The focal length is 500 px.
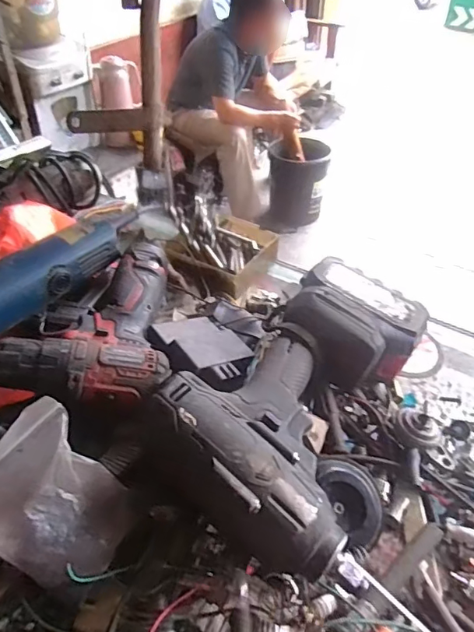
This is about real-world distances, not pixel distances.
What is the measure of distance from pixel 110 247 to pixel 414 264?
207.3 cm

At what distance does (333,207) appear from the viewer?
8.447ft

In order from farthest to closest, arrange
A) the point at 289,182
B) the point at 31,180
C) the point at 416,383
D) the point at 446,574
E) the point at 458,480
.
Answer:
the point at 289,182 > the point at 31,180 > the point at 416,383 > the point at 458,480 > the point at 446,574

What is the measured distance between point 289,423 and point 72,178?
0.463 m

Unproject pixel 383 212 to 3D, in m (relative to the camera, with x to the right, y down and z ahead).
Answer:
(0.751, -0.541, 2.599)

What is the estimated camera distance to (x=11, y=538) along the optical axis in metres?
0.335

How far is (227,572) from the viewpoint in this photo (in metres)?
0.337

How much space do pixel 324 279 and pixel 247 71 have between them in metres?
2.223

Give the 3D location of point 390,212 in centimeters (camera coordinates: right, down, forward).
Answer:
(79.0, -54.3, 261.3)

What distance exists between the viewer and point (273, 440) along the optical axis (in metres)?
0.344

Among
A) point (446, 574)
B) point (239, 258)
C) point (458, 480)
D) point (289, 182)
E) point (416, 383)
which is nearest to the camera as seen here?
point (446, 574)

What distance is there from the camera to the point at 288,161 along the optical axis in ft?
7.796

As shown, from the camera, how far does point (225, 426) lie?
13.41 inches

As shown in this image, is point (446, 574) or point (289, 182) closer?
point (446, 574)

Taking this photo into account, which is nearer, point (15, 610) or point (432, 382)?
point (15, 610)

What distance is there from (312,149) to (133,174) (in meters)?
0.933

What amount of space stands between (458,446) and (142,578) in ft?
0.912

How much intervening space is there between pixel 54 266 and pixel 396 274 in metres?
2.023

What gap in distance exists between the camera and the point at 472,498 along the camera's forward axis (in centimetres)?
40.9

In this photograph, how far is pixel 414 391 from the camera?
1.603 feet

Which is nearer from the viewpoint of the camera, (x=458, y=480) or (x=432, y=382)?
(x=458, y=480)

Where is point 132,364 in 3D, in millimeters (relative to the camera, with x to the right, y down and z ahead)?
(-84, 39, 398)

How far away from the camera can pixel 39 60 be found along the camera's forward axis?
5.224ft
